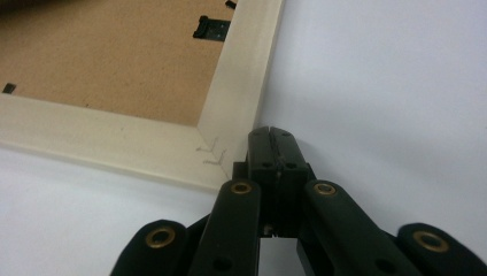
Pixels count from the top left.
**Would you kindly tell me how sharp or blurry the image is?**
Slightly soft and grainy

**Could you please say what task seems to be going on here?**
The gripper seems to be grasping or about to handle a picture frame by its corner.

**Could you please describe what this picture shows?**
A black gripper is at the corner of a pale frame with a brown backing board and small black clips, lying face down on a white surface.

**How wide is the black turn clip at pixel [209, 28], for grasping purposes?**
0.8 inches

